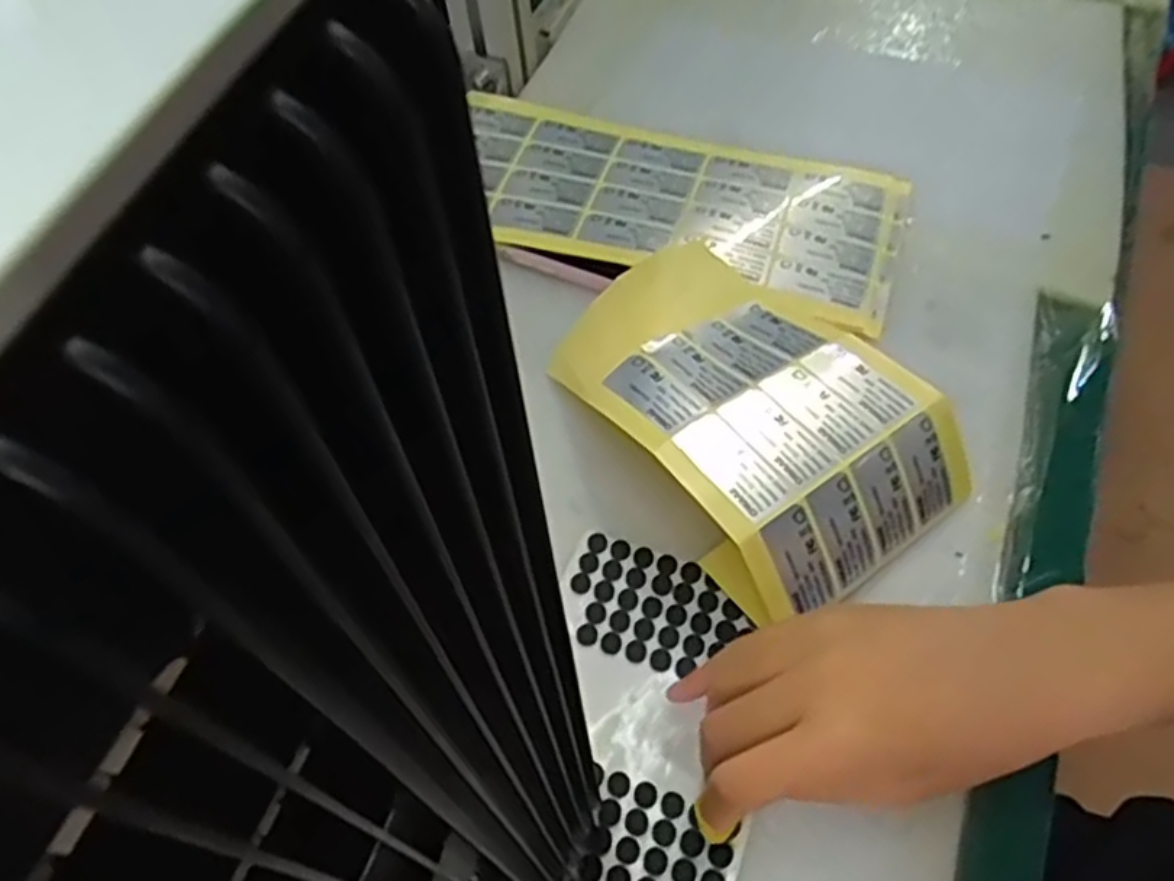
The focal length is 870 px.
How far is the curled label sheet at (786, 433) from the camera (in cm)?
42.2
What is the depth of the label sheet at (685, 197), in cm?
51.9
